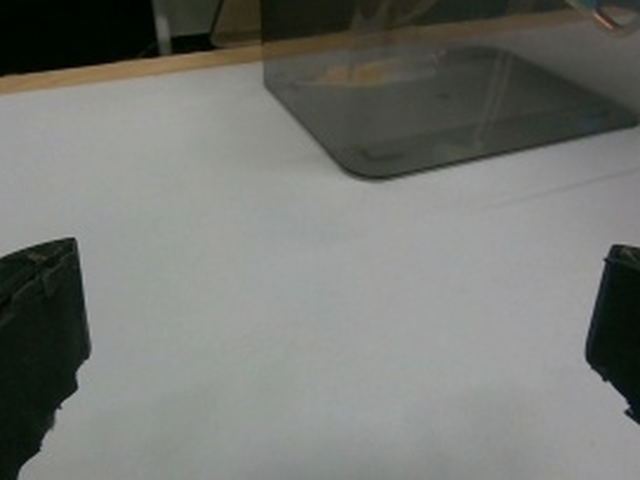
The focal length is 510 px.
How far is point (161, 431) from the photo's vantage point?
6.36 inches

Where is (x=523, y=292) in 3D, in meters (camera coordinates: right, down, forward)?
(0.085, 0.022, 0.220)

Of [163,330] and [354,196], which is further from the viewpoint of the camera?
[354,196]

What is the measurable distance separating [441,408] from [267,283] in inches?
3.37

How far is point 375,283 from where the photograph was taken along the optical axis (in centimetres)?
22.0

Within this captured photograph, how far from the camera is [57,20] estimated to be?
1.439 metres

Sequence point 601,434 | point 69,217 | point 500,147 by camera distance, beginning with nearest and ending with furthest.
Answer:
point 601,434
point 69,217
point 500,147

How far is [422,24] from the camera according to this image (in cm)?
23.5

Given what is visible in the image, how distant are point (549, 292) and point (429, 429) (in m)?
0.090

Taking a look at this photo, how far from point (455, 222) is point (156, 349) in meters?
0.154

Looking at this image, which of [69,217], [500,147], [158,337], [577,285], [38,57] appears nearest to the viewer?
[158,337]

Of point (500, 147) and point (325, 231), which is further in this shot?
point (500, 147)

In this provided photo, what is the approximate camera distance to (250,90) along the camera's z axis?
0.376m

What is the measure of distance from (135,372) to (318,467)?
0.239ft

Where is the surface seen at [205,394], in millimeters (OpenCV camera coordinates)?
(-39, 53, 173)

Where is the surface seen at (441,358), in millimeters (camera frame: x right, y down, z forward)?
(44, 44, 191)

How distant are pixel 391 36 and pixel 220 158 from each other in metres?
0.119

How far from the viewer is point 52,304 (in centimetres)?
7.3

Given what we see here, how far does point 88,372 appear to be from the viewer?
17.7cm

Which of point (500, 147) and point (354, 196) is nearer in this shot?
point (354, 196)

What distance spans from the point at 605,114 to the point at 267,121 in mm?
213

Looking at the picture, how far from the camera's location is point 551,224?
260 millimetres

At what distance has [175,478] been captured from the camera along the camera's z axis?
15.0cm
